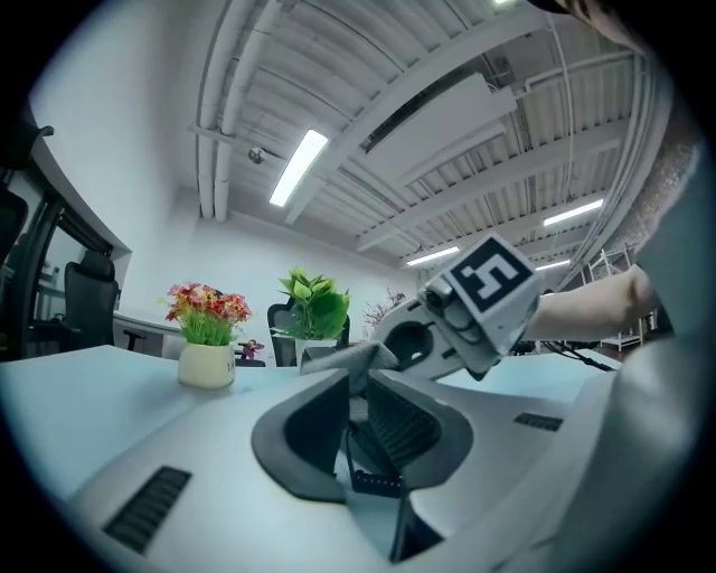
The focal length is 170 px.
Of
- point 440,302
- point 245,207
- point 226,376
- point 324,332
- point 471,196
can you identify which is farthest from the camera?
point 245,207

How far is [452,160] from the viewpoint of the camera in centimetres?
206.8

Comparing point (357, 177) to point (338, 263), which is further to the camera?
point (338, 263)

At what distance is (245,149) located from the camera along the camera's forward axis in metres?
1.807

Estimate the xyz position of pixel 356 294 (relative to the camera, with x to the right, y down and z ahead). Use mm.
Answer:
(-52, 239, 4121)

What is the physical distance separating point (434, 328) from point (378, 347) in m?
0.061

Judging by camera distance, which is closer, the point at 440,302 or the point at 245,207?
the point at 440,302

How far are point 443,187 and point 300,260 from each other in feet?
10.309

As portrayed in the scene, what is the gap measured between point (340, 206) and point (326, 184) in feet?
3.066

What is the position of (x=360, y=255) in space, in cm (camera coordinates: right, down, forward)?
(6.2, -78.6, 443.7)

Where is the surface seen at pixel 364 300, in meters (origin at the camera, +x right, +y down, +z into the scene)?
(0.143, 0.386, 4.213)

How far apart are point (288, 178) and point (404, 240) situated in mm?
3315

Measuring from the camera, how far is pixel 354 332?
150.69 inches

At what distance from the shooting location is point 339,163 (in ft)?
6.661

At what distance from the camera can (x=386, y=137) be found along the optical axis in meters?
1.667

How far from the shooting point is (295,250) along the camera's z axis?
338.1cm

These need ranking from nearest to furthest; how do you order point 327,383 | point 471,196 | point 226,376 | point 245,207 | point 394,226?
point 327,383 < point 226,376 < point 471,196 < point 245,207 < point 394,226

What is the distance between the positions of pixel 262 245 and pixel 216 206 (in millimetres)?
1094

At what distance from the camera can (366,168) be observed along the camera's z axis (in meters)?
2.401

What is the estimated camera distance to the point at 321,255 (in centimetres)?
373.2

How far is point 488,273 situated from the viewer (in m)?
0.116

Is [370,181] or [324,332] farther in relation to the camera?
[370,181]

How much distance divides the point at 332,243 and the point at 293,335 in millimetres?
3759
